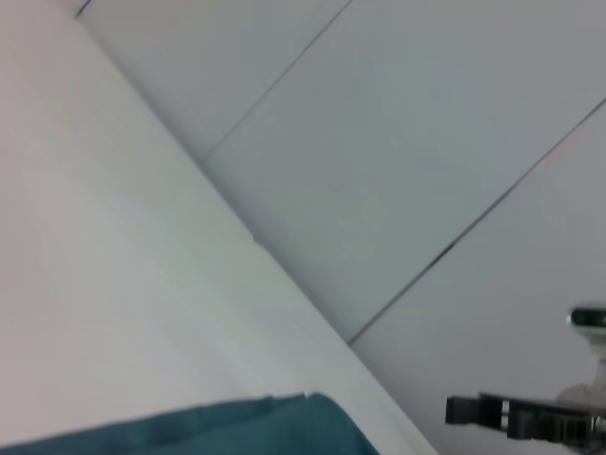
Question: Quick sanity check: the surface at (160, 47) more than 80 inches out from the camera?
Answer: no

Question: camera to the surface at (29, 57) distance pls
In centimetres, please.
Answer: approx. 83.9 centimetres

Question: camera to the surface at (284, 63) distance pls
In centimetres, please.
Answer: approx. 108.5 centimetres

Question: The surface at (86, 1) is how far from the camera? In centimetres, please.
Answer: approx. 123.4 centimetres

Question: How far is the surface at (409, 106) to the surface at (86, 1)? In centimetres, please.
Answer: approx. 64.3 centimetres

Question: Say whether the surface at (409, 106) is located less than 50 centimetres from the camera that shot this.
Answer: no

